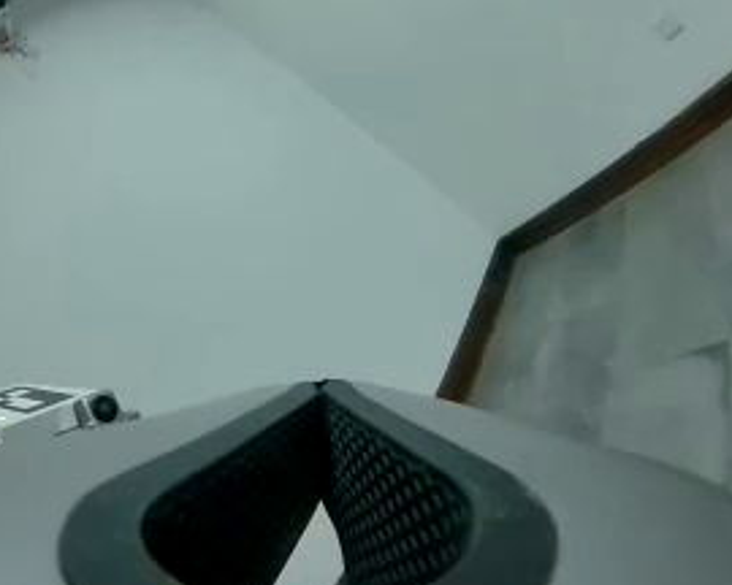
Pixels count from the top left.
* **depth at pixel (229, 33):** 206 centimetres
* **range to pixel (429, 131):** 205 centimetres
* **pixel (204, 242) depth (from camera):** 165 centimetres
* **pixel (399, 50) depth:** 176 centimetres
* **pixel (622, 28) depth from viewpoint:** 124 centimetres
* **point-to-point distance pixel (399, 50)–pixel (199, 269):** 140 centimetres
* **far object pixel (250, 88) vs pixel (199, 269):** Pixel (250, 88)
